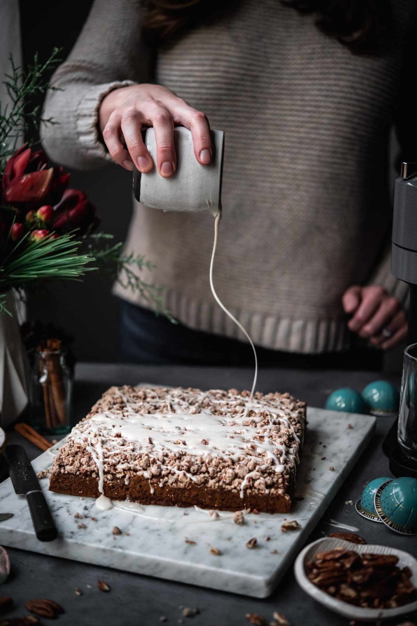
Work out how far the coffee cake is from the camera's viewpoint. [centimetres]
Approximately 81.6 centimeters.
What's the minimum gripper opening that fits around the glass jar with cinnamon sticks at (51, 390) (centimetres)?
4.5 centimeters, roughly.
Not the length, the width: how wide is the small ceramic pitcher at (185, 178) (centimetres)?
Around 8.5 centimeters across.
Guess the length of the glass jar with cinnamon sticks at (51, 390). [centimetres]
It's 10.1 centimeters long.
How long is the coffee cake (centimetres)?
It measures roughly 22.5 centimeters.
